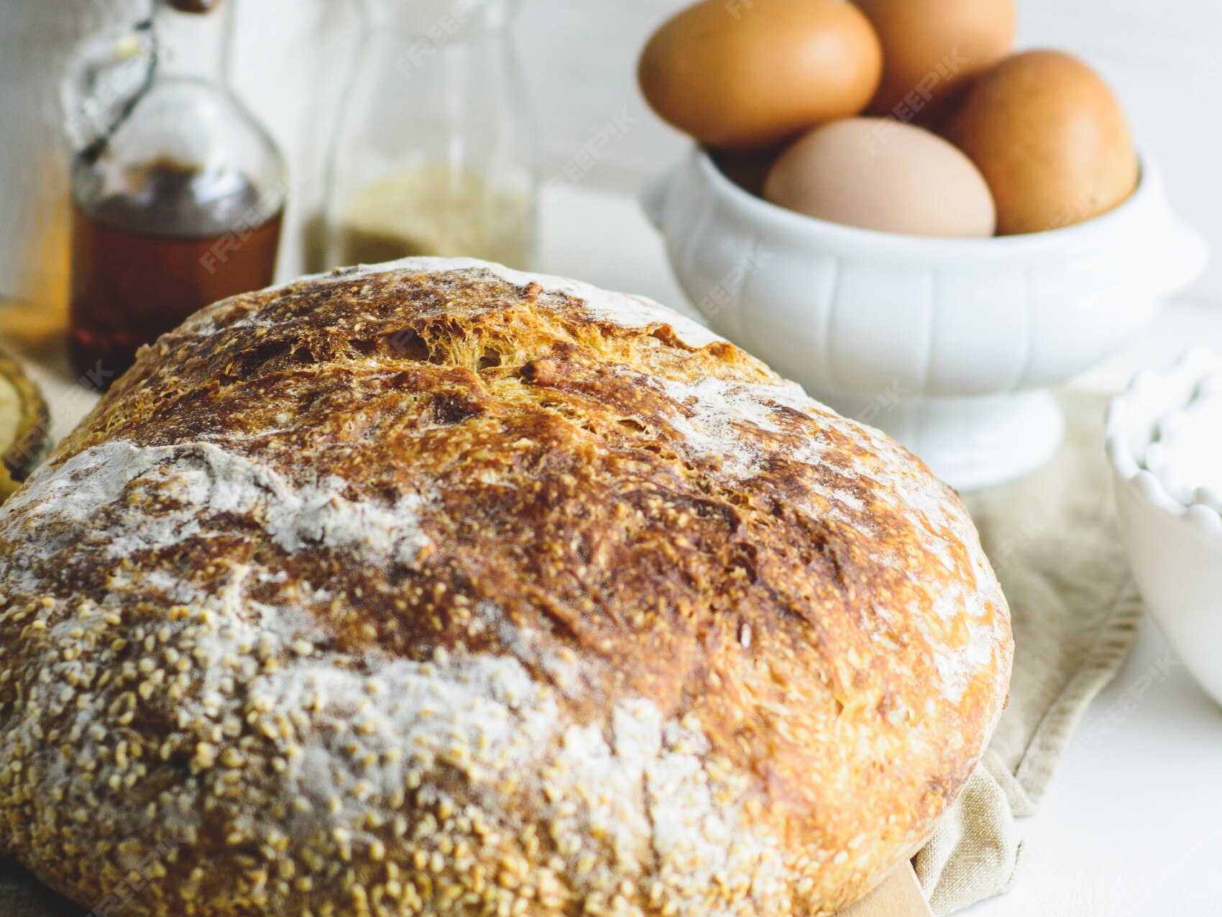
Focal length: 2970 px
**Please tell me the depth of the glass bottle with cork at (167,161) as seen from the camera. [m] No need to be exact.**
0.78 m

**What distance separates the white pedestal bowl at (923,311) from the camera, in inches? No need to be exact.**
29 in

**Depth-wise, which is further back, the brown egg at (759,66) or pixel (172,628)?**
the brown egg at (759,66)

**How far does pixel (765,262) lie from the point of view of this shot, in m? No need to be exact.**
0.75 m

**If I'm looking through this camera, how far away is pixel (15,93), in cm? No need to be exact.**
82 cm

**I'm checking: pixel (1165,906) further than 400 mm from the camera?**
yes

